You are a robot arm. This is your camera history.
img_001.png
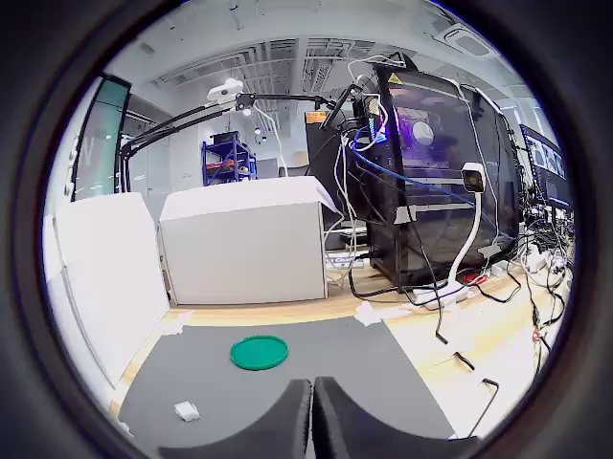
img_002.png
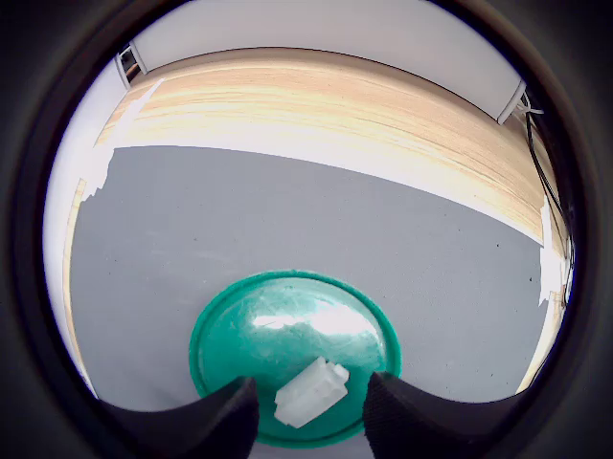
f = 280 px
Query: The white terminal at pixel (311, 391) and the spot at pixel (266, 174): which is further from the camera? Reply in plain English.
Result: The spot at pixel (266, 174), I'd say.
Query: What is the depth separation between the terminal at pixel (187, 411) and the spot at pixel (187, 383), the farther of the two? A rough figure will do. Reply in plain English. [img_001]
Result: Just about 8 cm.
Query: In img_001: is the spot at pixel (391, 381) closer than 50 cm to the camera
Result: yes
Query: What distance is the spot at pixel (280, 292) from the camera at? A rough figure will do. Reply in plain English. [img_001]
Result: Estimated at 53 cm.
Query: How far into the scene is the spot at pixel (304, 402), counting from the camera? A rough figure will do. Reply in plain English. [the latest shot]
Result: Roughly 8 cm.
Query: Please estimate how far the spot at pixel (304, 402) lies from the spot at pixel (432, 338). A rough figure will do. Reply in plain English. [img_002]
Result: I get 6 cm.
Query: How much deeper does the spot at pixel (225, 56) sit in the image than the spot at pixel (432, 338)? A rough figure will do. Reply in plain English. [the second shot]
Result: Close to 5 cm.
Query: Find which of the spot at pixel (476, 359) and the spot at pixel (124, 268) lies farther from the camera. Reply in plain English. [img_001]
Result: The spot at pixel (124, 268) sits farther back.
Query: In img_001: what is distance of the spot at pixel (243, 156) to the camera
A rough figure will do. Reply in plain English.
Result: About 471 cm.
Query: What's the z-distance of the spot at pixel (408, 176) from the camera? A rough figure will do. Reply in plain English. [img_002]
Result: The depth is 12 cm.
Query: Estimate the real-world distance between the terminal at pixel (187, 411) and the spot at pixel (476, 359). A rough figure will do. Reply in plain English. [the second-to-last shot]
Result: Around 36 cm.
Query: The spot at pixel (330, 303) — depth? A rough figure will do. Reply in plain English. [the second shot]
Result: I'd say 10 cm.
